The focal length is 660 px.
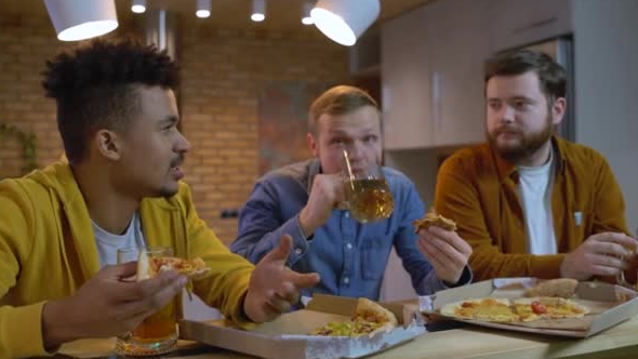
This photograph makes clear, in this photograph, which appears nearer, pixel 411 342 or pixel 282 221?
pixel 411 342

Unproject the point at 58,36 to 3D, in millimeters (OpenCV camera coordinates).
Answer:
(-703, -387, 1773)

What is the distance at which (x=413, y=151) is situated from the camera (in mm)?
5398

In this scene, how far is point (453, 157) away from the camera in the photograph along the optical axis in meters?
2.34

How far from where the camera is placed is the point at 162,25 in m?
4.91

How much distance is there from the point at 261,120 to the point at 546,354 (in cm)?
474

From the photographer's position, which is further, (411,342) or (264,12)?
(264,12)

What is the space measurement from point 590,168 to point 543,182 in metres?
0.17

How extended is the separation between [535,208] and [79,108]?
4.99 feet

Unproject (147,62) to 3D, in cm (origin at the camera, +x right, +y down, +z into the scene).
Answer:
(-44, -30, 167)

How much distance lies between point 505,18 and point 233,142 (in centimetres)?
261

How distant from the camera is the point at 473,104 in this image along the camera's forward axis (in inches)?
172

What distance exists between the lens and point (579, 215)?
2243 millimetres

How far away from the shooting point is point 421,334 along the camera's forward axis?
1276 millimetres

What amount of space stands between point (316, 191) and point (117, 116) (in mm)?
602

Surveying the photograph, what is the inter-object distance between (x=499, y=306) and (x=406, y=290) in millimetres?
3480

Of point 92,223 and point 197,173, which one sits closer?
point 92,223

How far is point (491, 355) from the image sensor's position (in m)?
1.18

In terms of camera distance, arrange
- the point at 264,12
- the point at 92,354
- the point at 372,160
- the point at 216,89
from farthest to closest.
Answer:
the point at 216,89 > the point at 264,12 > the point at 372,160 > the point at 92,354

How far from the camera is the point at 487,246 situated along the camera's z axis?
212 cm

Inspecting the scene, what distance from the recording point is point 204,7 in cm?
456

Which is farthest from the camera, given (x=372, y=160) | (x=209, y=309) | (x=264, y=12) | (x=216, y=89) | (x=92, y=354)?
(x=216, y=89)

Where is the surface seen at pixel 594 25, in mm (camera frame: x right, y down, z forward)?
(1453, -814, 3479)
